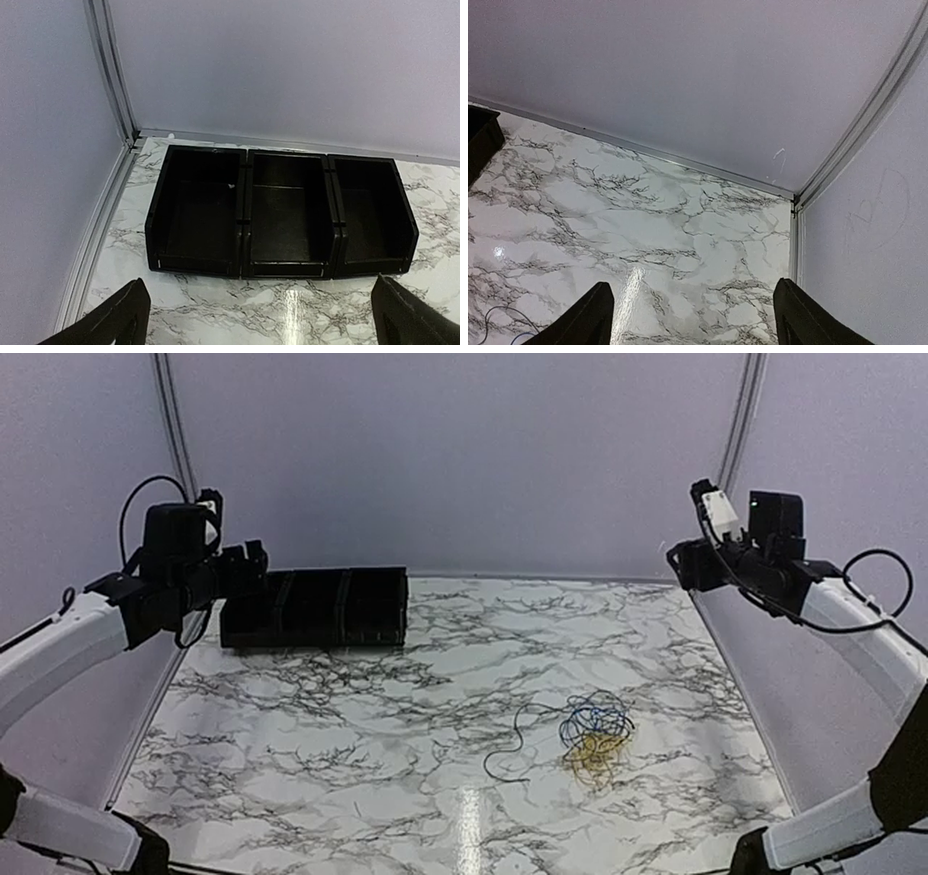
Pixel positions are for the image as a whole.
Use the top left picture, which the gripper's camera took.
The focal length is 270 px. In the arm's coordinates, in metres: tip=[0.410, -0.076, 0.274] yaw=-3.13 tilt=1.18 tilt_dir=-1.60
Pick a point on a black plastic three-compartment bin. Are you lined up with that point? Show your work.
Black plastic three-compartment bin: pixel (281, 212)
Going straight down, the gripper lands at: (243, 342)
Gap right in the image: about 0.058 m
Gap up in the image: about 0.200 m
Image right, in the arm's axes = (cos(yaw), sin(yaw)) = (cos(-3.13), sin(-3.13)) = (-1.000, -0.012)
Image up, in the arm's axes = (-sin(yaw), cos(yaw)) = (0.012, -1.000)
Move = gap right * image right + gap up * image up = 0.058 * (-1.000, -0.012) + 0.200 * (0.012, -1.000) = (-0.056, -0.201) m
Goal = tip + move = (0.410, -0.076) + (-0.056, -0.201) = (0.354, -0.277) m
Length of the move = sqrt((-0.056)^2 + (-0.201)^2) = 0.209 m
Lined up (within 0.02 m)? 0.209 >= 0.02, so no
